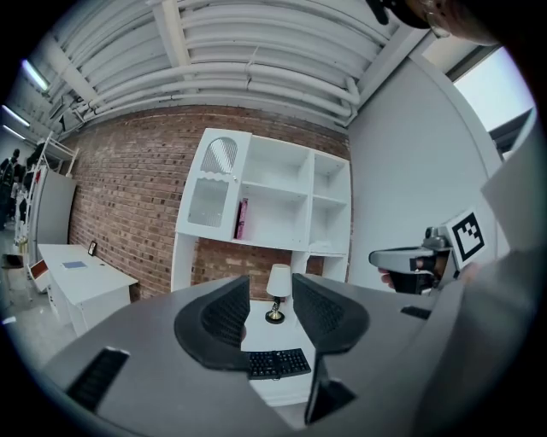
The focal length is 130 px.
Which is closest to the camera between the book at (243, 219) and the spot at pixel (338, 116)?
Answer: The book at (243, 219).
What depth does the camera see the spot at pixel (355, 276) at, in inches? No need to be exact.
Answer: 38 inches.
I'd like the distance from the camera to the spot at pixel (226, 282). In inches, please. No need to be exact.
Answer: 4 inches.
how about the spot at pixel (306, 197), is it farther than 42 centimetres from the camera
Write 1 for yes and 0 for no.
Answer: 1
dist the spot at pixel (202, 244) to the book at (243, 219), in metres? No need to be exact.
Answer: 0.42 metres.
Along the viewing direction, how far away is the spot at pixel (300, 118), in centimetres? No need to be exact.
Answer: 119 centimetres.
